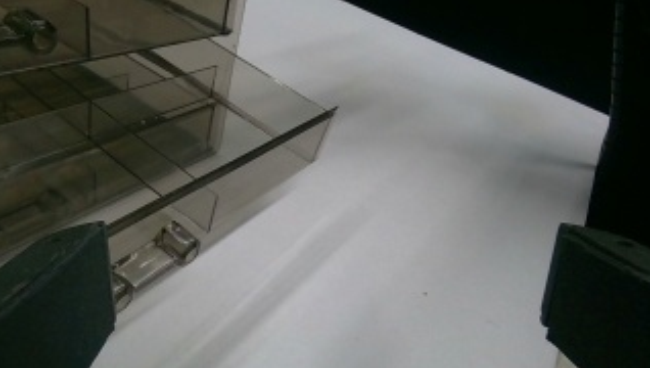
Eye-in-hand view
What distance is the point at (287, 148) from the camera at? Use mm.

178 millimetres

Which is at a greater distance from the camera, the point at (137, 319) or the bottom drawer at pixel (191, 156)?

the bottom drawer at pixel (191, 156)

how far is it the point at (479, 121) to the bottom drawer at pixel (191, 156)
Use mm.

285 millimetres

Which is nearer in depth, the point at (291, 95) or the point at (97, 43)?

the point at (97, 43)

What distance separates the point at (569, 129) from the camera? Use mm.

475 millimetres

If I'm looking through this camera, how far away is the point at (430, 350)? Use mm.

190 millimetres

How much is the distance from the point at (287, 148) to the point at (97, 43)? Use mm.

78 millimetres

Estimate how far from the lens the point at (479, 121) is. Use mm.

421 millimetres

